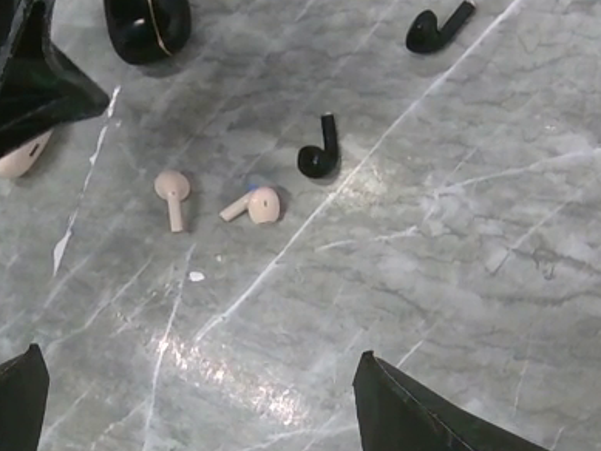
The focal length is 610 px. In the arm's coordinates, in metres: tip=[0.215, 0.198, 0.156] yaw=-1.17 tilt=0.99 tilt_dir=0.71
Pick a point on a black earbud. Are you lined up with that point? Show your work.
Black earbud: pixel (427, 39)
Where the gripper would land, going straight down: (343, 347)
Error right in the picture ≈ 0.040 m
Error up in the picture ≈ 0.134 m
Picture right, in the arm's axes = (cos(yaw), sin(yaw)) = (cos(-1.17), sin(-1.17)) = (0.390, -0.921)
Picture up, in the arm's axes = (-sin(yaw), cos(yaw)) = (0.921, 0.390)
Move = error right · picture right + error up · picture up = 0.040 · (0.390, -0.921) + 0.134 · (0.921, 0.390) = (0.139, 0.015) m
New position = tip + move = (0.215, 0.198) + (0.139, 0.015) = (0.354, 0.213) m
Distance to move = √(0.139² + 0.015²) = 0.140 m
Lined up (within 0.02 m)? 0.140 ≥ 0.02, so no
